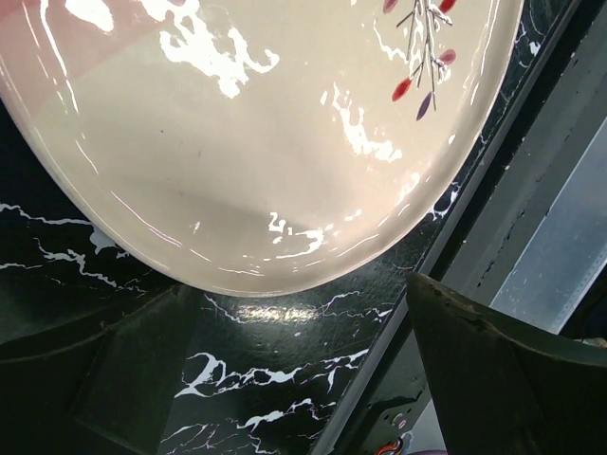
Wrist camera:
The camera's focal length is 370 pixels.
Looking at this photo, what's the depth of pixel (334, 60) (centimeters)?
About 13.5 cm.

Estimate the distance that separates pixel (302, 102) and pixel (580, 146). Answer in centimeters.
About 31.6 cm.

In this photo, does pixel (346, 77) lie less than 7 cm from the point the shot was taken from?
No.

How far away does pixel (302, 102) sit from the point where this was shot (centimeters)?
About 13.6 cm.

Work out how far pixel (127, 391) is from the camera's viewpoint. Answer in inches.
About 3.7 in.

